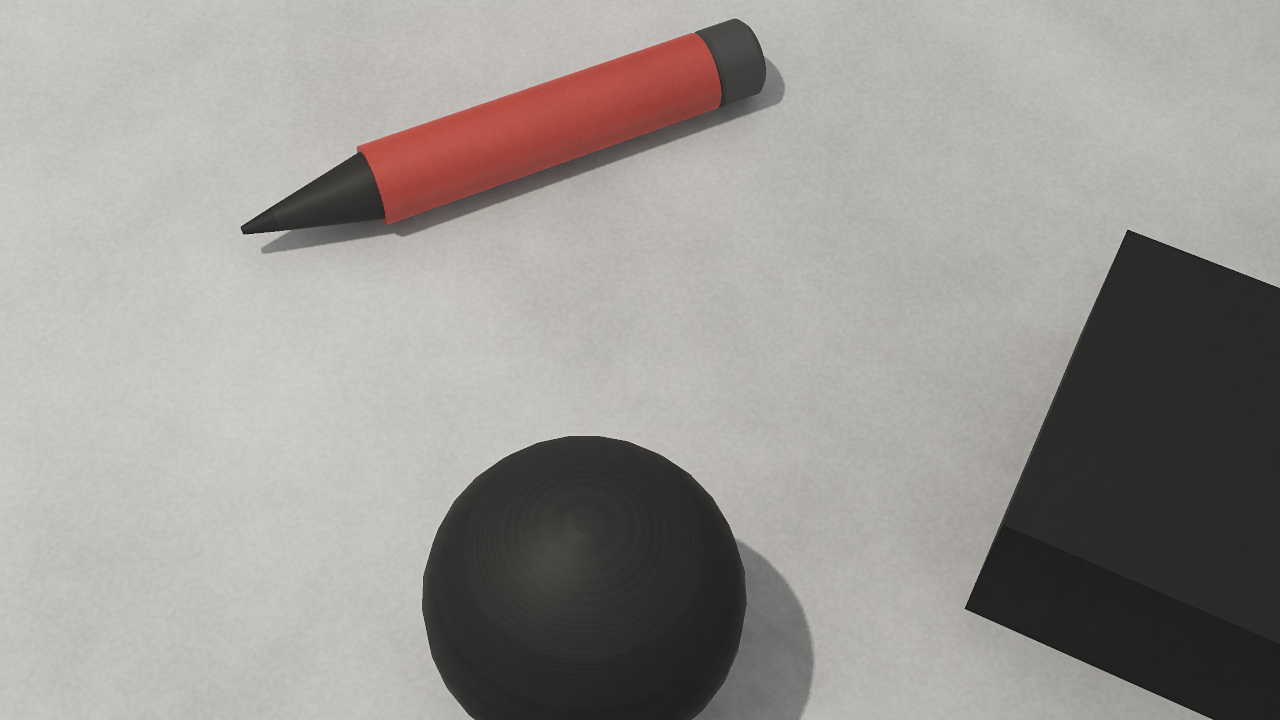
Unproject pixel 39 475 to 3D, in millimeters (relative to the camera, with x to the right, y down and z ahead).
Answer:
(-85, 16, 238)

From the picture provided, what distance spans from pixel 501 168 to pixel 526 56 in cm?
3.1

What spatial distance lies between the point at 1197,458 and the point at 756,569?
6.0 centimetres

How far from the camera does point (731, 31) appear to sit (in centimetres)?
26.9

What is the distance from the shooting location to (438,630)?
0.649 ft

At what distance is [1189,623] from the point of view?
0.21 meters

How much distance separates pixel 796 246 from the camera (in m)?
0.26

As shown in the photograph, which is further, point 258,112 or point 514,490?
point 258,112

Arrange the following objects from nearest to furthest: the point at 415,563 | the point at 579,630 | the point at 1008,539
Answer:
the point at 579,630, the point at 1008,539, the point at 415,563

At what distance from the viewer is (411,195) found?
255 millimetres

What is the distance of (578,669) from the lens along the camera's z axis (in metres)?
0.19

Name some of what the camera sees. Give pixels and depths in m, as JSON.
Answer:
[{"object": "marker", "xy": [528, 131], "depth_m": 0.258}]

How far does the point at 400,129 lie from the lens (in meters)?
0.27

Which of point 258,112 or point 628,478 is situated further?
point 258,112

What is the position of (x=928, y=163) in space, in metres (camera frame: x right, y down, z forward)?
(0.046, -0.032, 0.271)

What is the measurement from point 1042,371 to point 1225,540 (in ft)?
0.16

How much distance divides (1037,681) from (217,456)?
11.8 centimetres

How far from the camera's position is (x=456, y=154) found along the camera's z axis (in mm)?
255
